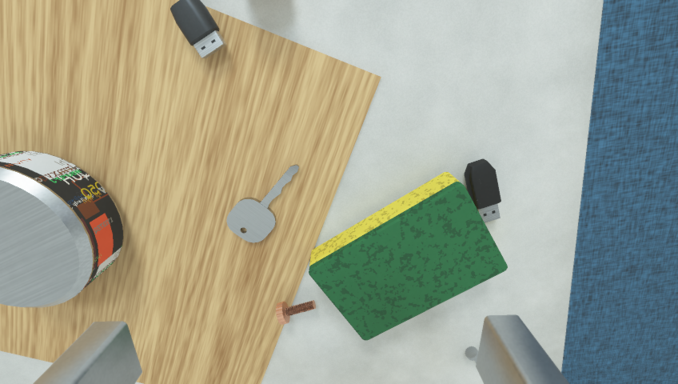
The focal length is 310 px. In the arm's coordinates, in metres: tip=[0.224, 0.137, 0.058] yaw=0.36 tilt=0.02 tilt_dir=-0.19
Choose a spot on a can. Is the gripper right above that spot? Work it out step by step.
Can: pixel (53, 230)
Spot straight below the gripper: (321, 199)
Offset right in the image ≈ -0.133 m
Offset up in the image ≈ 0.001 m
Image right, in the arm's axes = (cos(yaw), sin(yaw)) = (cos(0.36), sin(0.36)) = (0.936, 0.352)
Image up, in the arm's axes = (-sin(yaw), cos(yaw)) = (-0.352, 0.936)
Move = offset right * image right + offset up * image up = -0.133 * (0.936, 0.352) + 0.001 * (-0.352, 0.936) = (-0.125, -0.046) m
Goal = tip + move = (0.224, 0.137) + (-0.125, -0.046) = (0.099, 0.091) m
Distance to move = sqrt((-0.125)^2 + (-0.046)^2) = 0.133 m
Lined up (within 0.02 m)? 0.133 >= 0.02, so no
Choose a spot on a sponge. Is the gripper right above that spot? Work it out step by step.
Sponge: pixel (407, 258)
Spot straight below the gripper: (321, 199)
Offset right in the image ≈ 0.050 m
Offset up in the image ≈ -0.027 m
Image right, in the arm's axes = (cos(yaw), sin(yaw)) = (cos(0.36), sin(0.36)) = (0.936, 0.352)
Image up, in the arm's axes = (-sin(yaw), cos(yaw)) = (-0.352, 0.936)
Move = offset right * image right + offset up * image up = 0.050 * (0.936, 0.352) + (-0.027) * (-0.352, 0.936) = (0.056, -0.008) m
Goal = tip + move = (0.224, 0.137) + (0.056, -0.008) = (0.280, 0.129) m
Distance to move = sqrt(0.056^2 + (-0.008)^2) = 0.057 m
Lined up (within 0.02 m)? 0.057 >= 0.02, so no
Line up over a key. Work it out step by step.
Key: pixel (257, 212)
Spot straight below the gripper: (321, 199)
Offset right in the image ≈ -0.039 m
Offset up in the image ≈ -0.007 m
Image right, in the arm's axes = (cos(yaw), sin(yaw)) = (cos(0.36), sin(0.36)) = (0.936, 0.352)
Image up, in the arm's axes = (-sin(yaw), cos(yaw)) = (-0.352, 0.936)
Move = offset right * image right + offset up * image up = -0.039 * (0.936, 0.352) + (-0.007) * (-0.352, 0.936) = (-0.034, -0.020) m
Goal = tip + move = (0.224, 0.137) + (-0.034, -0.020) = (0.190, 0.117) m
Distance to move = sqrt((-0.034)^2 + (-0.020)^2) = 0.039 m
Lined up before the move (within 0.02 m)? 0.039 >= 0.02, so no
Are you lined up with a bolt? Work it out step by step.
Bolt: pixel (289, 310)
Spot straight below the gripper: (321, 199)
Offset right in the image ≈ -0.024 m
Offset up in the image ≈ -0.077 m
Image right, in the arm's axes = (cos(yaw), sin(yaw)) = (cos(0.36), sin(0.36)) = (0.936, 0.352)
Image up, in the arm's axes = (-sin(yaw), cos(yaw)) = (-0.352, 0.936)
Move = offset right * image right + offset up * image up = -0.024 * (0.936, 0.352) + (-0.077) * (-0.352, 0.936) = (0.005, -0.081) m
Goal = tip + move = (0.224, 0.137) + (0.005, -0.081) = (0.229, 0.056) m
Distance to move = sqrt(0.005^2 + (-0.081)^2) = 0.081 m
Lined up (within 0.02 m)? 0.081 >= 0.02, so no
